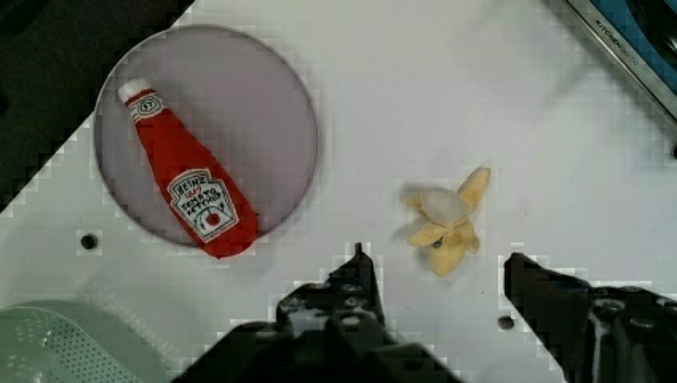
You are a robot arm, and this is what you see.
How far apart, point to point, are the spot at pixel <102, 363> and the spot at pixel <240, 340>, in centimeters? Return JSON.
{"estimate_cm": 45.3}
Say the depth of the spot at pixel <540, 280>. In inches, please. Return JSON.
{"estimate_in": 6.1}
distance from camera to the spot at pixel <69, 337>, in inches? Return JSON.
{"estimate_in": 18.8}
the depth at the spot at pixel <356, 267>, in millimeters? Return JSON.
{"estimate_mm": 148}
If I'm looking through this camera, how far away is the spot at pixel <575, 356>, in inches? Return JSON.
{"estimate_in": 5.3}
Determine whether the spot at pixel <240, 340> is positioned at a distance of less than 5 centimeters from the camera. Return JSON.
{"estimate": false}
